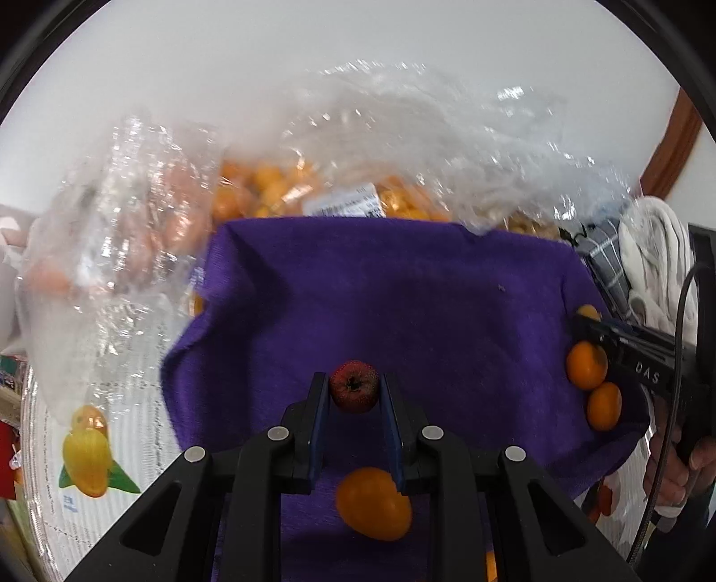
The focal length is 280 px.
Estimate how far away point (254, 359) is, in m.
0.15
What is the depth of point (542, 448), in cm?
13.9
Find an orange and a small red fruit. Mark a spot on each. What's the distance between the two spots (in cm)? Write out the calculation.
Orange: at (369, 502), depth ≈ 9.6 cm
Small red fruit: at (354, 383), depth ≈ 11.1 cm
Difference across the image ≈ 5.1 cm
Depth difference = 11.1 - 9.6 = 1.5 cm
Straight-line distance = √(difference across the image² + depth difference²) = √(5.1² + 1.5²) = 5.3 cm
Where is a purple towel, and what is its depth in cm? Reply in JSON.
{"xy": [463, 314], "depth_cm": 18.9}
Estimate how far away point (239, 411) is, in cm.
12.7
